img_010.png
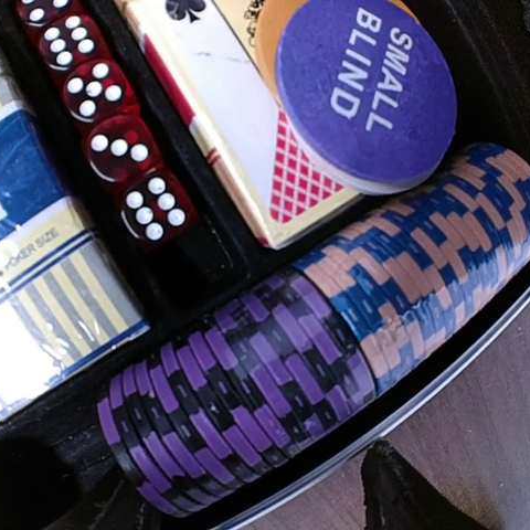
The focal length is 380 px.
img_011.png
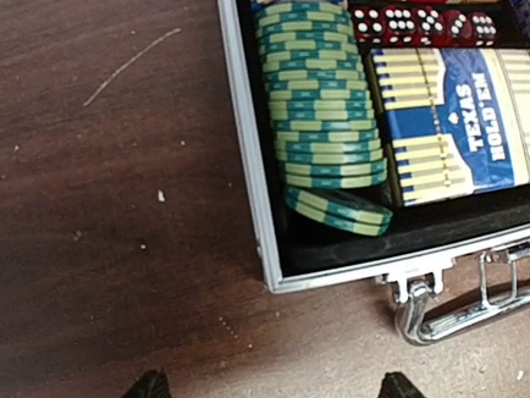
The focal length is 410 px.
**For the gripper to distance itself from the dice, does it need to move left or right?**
left

